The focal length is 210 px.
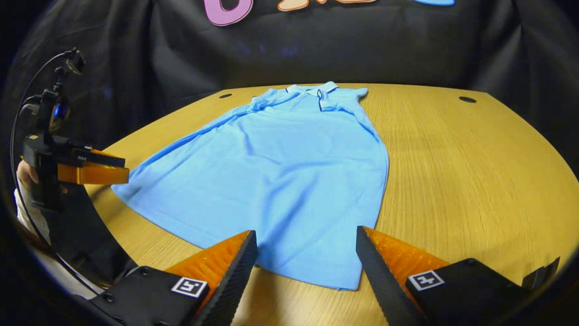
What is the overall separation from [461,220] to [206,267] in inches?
8.71

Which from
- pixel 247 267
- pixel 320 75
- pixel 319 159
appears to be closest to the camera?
pixel 247 267

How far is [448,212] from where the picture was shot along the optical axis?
0.157 metres

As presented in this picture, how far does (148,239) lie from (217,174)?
5.73 inches

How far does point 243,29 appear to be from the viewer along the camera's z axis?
64.0cm

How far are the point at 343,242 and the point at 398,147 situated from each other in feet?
0.620

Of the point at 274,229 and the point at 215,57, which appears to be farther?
the point at 215,57

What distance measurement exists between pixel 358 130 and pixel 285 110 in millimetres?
196

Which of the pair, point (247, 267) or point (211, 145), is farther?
point (211, 145)

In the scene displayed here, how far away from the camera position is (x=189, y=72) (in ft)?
2.765

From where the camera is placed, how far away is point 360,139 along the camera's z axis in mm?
309

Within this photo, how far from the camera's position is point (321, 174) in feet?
0.829

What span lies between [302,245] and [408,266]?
0.332 ft

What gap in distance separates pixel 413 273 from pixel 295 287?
0.096m

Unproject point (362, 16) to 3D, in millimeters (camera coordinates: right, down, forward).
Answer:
(236, -549, 484)

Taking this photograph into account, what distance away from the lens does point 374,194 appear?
0.678 ft

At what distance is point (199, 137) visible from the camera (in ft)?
1.343

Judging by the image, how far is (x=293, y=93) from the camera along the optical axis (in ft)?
1.829

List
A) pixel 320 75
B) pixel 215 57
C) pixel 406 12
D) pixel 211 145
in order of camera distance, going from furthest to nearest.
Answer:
pixel 215 57 > pixel 320 75 > pixel 406 12 > pixel 211 145

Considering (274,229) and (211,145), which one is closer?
(274,229)

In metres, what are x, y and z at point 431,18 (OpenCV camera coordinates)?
(0.466, -0.531, 0.385)

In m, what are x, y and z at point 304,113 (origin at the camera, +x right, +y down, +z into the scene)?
(0.031, -0.120, 0.434)

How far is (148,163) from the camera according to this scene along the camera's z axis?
33.5cm
